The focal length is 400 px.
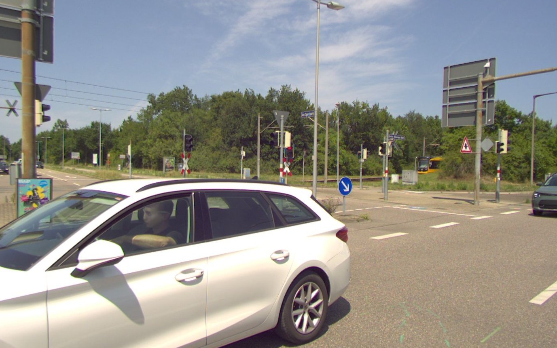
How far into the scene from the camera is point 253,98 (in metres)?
62.2

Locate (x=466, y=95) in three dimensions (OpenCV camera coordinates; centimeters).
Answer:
(903, -365, 2077)

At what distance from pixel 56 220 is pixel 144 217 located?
2.63ft

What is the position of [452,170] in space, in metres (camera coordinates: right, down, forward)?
(20.53, -0.43, 50.84)

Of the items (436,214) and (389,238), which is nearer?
(389,238)

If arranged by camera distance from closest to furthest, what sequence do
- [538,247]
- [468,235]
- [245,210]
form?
1. [245,210]
2. [538,247]
3. [468,235]

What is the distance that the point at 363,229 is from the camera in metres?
10.8

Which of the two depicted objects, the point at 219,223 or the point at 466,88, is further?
the point at 466,88

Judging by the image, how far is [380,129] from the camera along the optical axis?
254 ft

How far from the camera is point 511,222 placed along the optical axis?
1292 cm

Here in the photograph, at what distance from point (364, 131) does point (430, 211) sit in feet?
200

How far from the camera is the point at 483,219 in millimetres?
13523

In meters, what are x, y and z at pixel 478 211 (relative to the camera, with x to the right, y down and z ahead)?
(7.58, 1.38, 16.45)

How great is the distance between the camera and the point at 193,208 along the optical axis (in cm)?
322

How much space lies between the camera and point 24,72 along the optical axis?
24.5 ft

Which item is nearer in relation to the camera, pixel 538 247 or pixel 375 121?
pixel 538 247

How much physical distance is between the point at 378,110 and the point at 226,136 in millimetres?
33494

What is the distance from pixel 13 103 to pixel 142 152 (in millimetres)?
46436

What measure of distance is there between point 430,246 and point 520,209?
1104 cm

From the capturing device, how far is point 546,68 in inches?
713

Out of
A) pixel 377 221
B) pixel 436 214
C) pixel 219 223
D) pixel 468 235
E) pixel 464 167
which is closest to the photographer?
pixel 219 223

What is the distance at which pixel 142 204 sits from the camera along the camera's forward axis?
2.66 m

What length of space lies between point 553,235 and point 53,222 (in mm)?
11147
